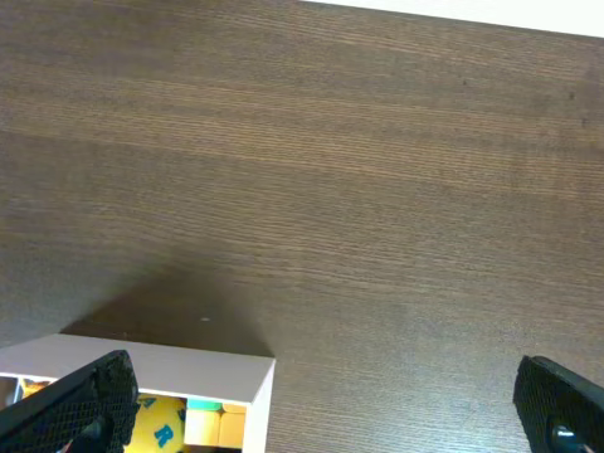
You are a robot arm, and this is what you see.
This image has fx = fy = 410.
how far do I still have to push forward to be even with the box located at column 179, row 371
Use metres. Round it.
About 0.14m
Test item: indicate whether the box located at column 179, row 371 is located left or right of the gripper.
Left
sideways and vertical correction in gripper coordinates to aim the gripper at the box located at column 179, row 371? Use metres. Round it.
Left: 0.11m, down: 0.14m
